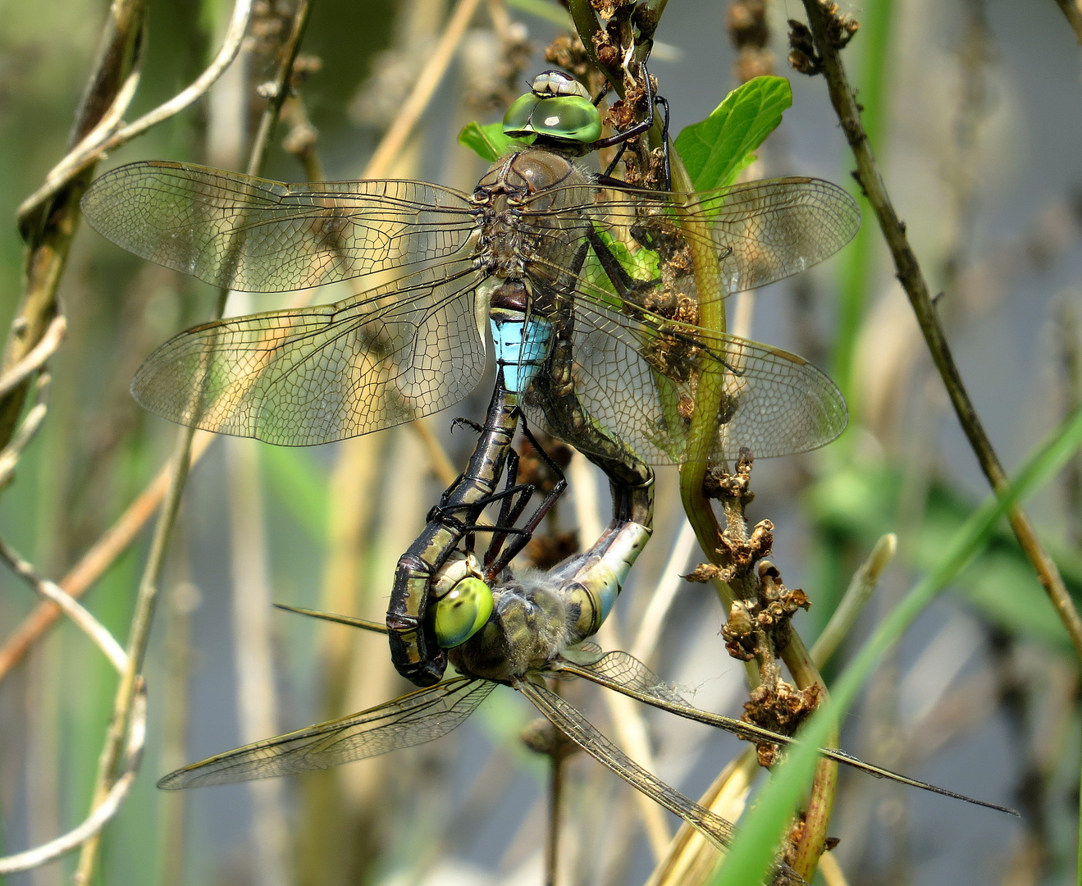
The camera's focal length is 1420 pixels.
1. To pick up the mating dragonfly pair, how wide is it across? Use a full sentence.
The span of the mating dragonfly pair from edge to edge is 9.5cm.
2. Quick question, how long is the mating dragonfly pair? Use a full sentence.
The true length of the mating dragonfly pair, not its pixel size, is 13.9cm.
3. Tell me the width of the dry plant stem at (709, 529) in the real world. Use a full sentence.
Edge to edge, the dry plant stem at (709, 529) spans 0.5cm.
